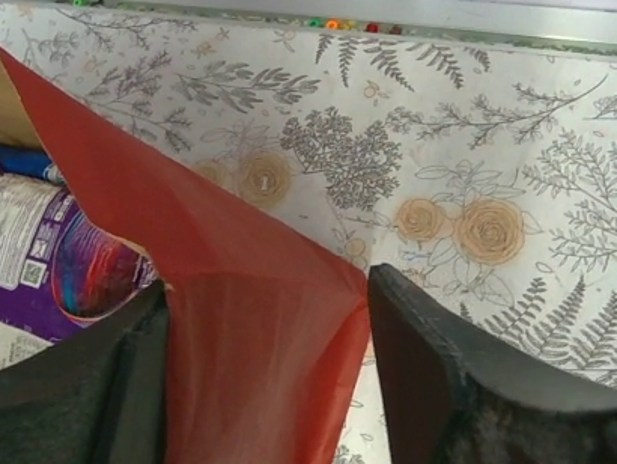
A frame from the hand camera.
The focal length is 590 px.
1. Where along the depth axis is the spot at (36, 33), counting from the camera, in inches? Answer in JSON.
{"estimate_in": 18.1}
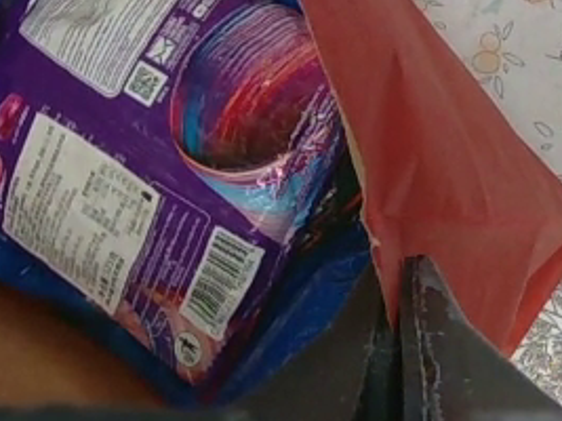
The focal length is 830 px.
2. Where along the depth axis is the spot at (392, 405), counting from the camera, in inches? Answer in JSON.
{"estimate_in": 3.3}
